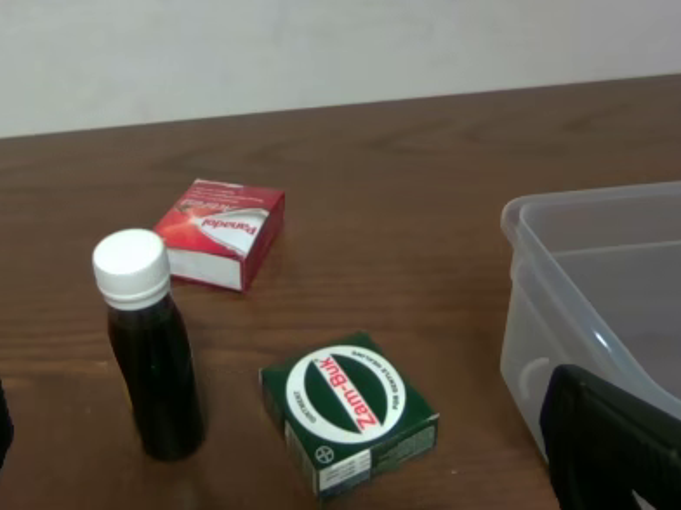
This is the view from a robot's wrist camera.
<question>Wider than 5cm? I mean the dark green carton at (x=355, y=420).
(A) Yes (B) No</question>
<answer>A</answer>
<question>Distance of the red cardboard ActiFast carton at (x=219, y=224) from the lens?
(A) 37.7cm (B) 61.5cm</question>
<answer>A</answer>
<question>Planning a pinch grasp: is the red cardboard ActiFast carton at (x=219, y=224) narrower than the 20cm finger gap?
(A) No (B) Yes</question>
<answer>B</answer>
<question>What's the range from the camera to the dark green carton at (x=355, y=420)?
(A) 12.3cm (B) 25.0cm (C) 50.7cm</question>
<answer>B</answer>
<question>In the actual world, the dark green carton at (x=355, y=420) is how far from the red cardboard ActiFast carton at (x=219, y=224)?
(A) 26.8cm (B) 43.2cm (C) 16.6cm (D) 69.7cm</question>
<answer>C</answer>
